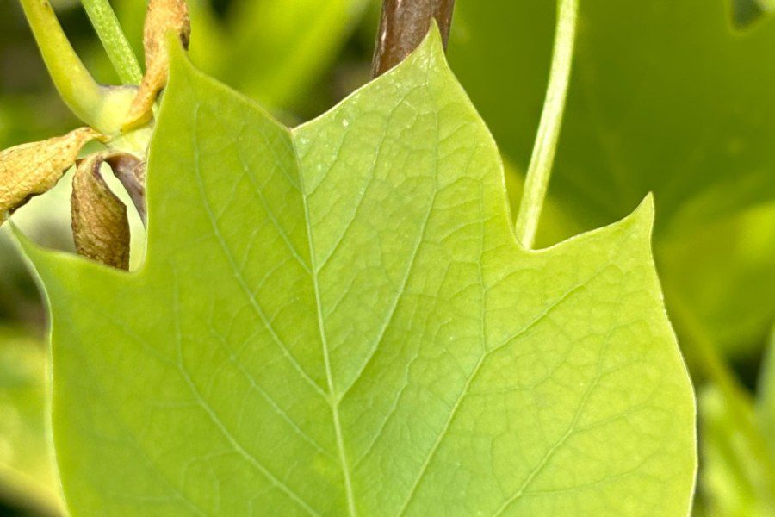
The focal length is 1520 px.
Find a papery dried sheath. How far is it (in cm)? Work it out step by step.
Pixel: (99, 216)
Edge pixels: (84, 159), (112, 266)
Size in the image = sqrt((112 - 84)**2 + (266 - 159)**2) = 111 px
Physical size ~ 2.1 cm
Depth = focal length * physical size / size in the image = 1520 * 2.1 / 111 = 28.8 cm
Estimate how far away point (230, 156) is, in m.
0.272
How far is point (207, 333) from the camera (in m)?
0.273
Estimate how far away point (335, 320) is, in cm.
28.4
